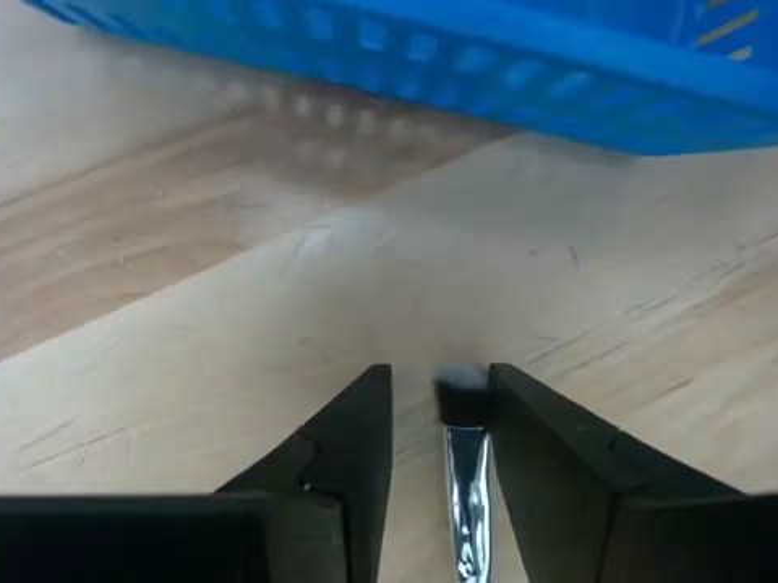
Operator: Robot, how far are your fingertips from the paintbrush at (464, 470), in centimetres? Answer in JSON.
Robot: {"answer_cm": 1.8}
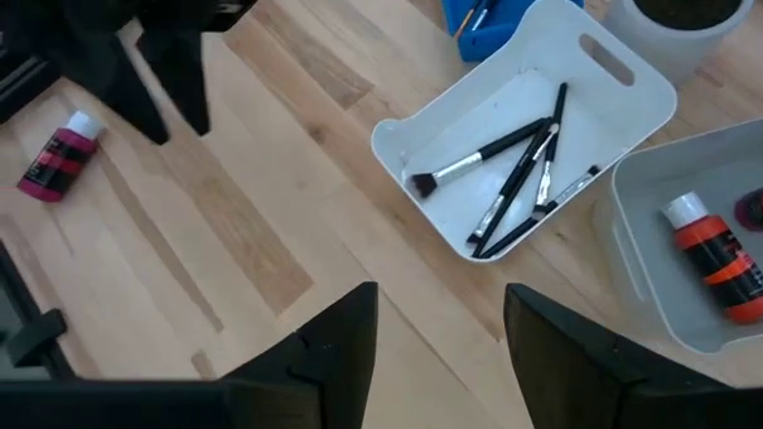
Operator: Robot, how far are your fingertips from the red bottle at (716, 268), in centimetres? Answer in JSON.
Robot: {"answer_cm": 29.5}
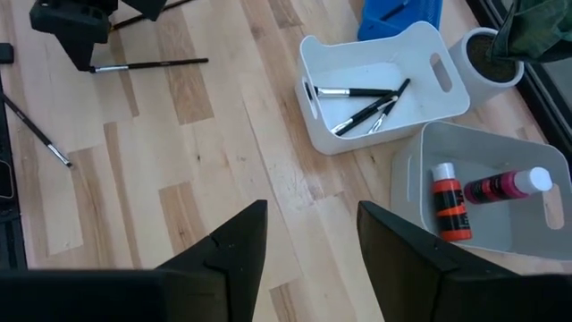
Operator: Robot, how far are your fingertips from the white tray at (385, 82), in centimetres? Answer in JSON.
Robot: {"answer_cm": 38.4}
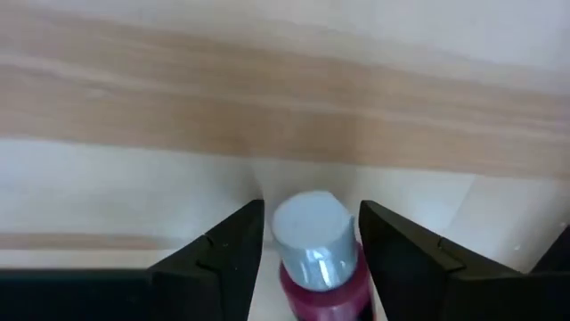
Operator: Robot, how far are your fingertips from the pale cap at (313, 259), in centimetres? Answer in JSON.
Robot: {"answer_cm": 2.7}
